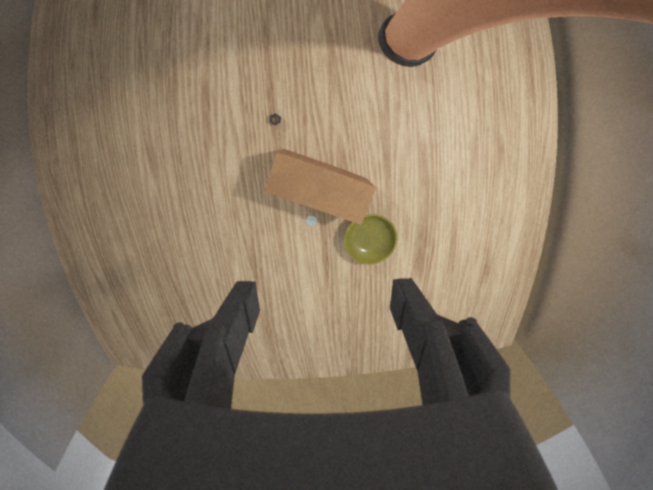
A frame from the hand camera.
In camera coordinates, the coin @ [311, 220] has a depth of 17.2 inches.
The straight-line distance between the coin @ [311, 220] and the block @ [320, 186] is 4.0 inches.
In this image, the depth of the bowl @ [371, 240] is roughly 17.7 inches.
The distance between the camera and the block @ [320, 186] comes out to 13.5 inches.
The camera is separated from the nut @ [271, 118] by 14.4 inches.
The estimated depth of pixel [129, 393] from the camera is 68.5 inches.
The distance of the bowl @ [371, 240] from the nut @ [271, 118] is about 9.8 inches.
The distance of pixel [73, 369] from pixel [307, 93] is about 32.6 inches.
